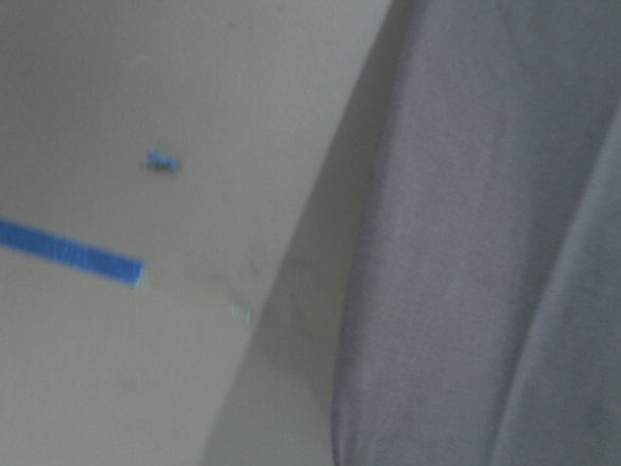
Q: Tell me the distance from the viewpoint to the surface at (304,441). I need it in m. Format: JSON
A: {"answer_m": 0.208}
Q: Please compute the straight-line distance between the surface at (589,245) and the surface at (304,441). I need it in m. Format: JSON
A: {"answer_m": 0.151}
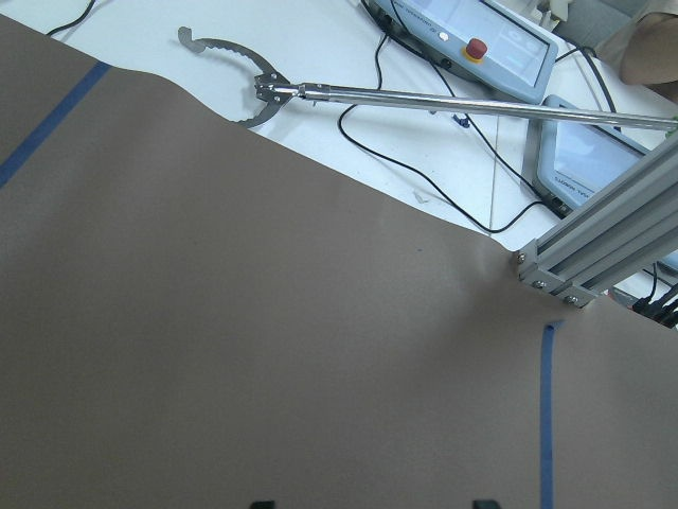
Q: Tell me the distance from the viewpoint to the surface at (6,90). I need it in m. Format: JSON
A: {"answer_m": 0.332}
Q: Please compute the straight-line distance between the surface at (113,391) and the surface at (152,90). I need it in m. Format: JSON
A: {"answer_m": 0.230}
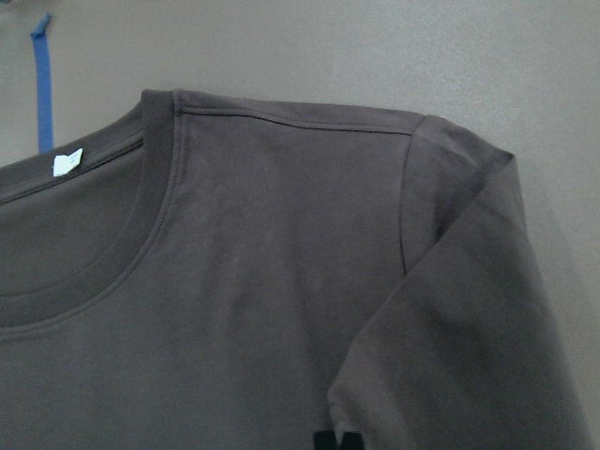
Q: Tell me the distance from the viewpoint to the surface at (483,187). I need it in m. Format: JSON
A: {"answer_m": 0.201}
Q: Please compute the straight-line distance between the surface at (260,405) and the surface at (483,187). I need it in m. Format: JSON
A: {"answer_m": 0.144}
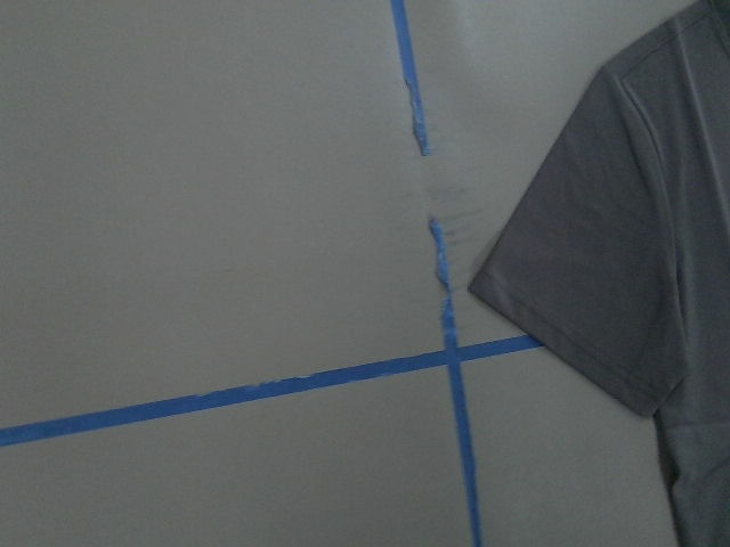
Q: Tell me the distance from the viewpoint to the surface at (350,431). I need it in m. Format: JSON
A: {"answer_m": 0.346}
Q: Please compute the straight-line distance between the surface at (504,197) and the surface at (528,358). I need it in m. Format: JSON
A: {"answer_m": 0.119}
